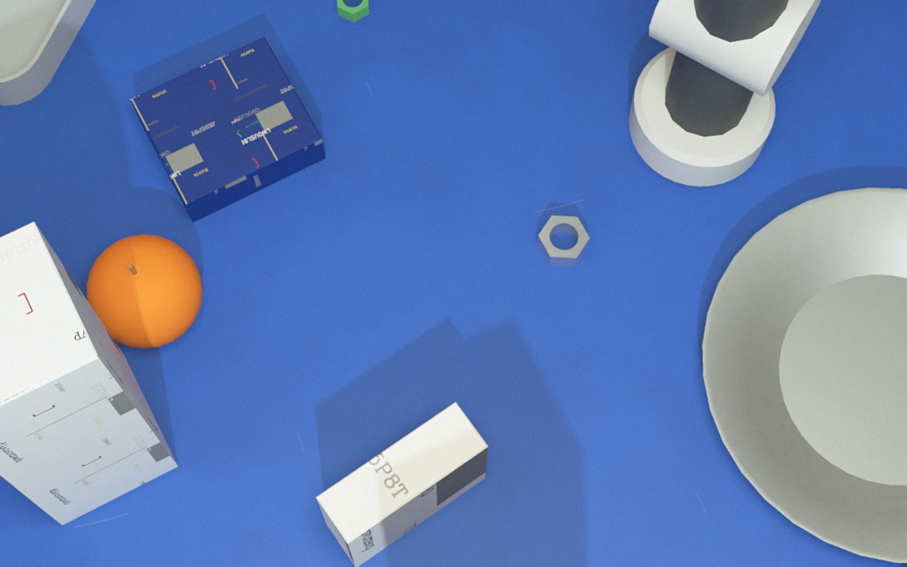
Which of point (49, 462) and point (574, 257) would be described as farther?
point (574, 257)

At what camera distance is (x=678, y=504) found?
818 mm

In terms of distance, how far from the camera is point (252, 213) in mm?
878

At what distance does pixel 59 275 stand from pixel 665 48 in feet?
1.400

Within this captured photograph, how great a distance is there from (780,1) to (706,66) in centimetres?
7.7

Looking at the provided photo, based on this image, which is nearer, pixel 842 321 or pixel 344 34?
pixel 842 321

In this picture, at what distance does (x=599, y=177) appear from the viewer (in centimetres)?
88.6

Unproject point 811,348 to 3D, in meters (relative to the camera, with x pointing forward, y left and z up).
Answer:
(0.845, -0.203, -0.037)

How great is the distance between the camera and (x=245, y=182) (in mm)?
863

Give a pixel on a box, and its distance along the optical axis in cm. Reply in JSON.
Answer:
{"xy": [66, 391], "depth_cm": 65.2}

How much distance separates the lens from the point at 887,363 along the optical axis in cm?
84.2

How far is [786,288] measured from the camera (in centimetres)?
85.3

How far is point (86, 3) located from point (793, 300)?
462mm

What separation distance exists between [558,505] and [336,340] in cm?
15.6

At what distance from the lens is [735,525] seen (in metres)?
0.814

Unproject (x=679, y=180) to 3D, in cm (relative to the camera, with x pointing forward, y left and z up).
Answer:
(87.8, -13.3, 6.1)

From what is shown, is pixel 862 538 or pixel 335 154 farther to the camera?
pixel 335 154

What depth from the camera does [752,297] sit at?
33.24 inches
